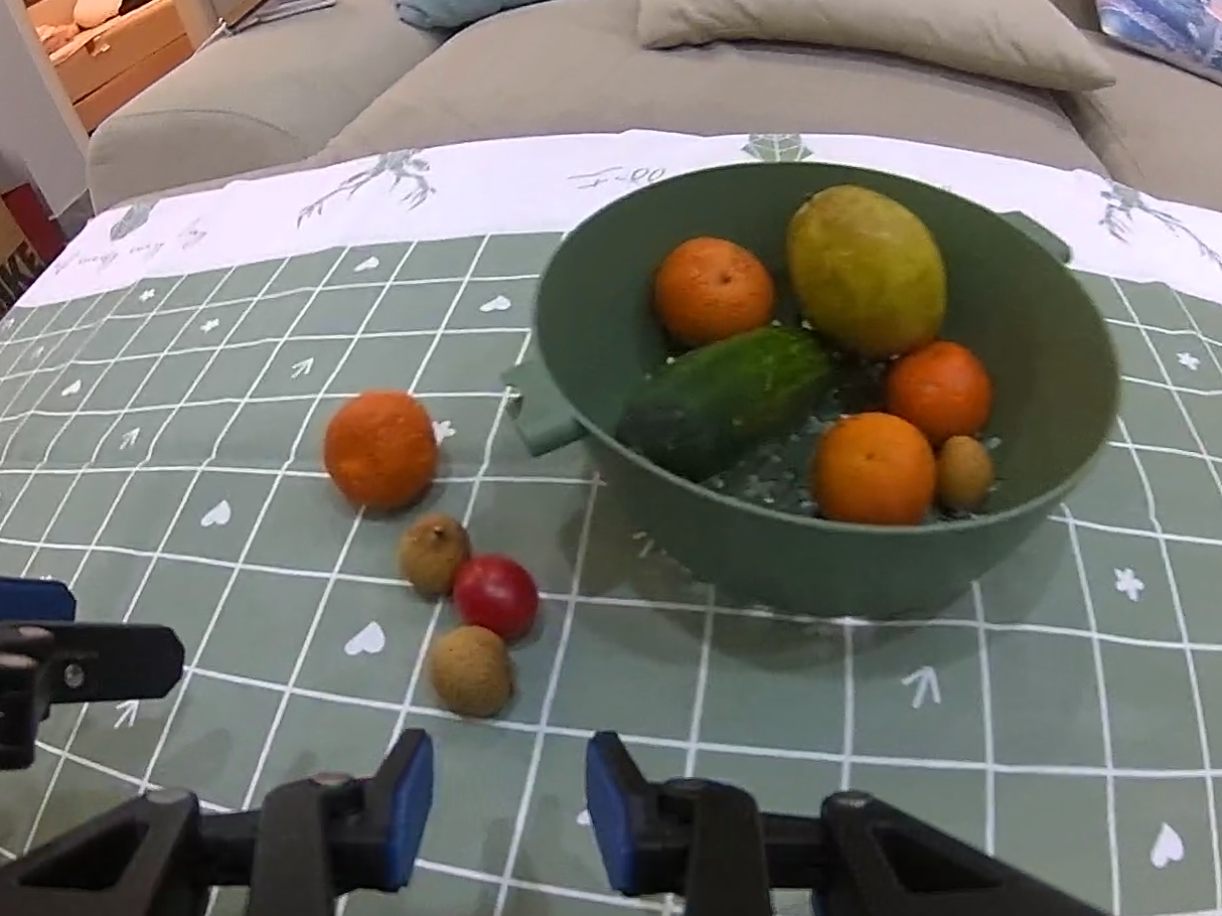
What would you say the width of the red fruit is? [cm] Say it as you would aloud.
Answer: three centimetres
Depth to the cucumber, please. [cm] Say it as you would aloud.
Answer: twenty centimetres
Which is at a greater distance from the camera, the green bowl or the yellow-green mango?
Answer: the yellow-green mango
